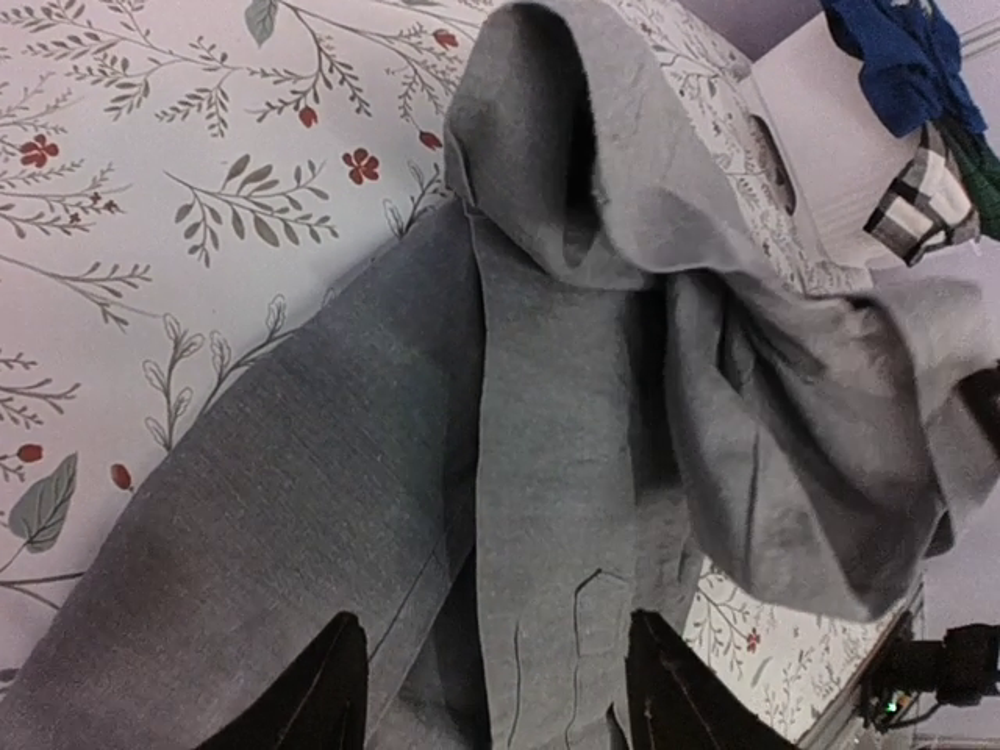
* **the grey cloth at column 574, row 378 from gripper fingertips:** 5 inches.
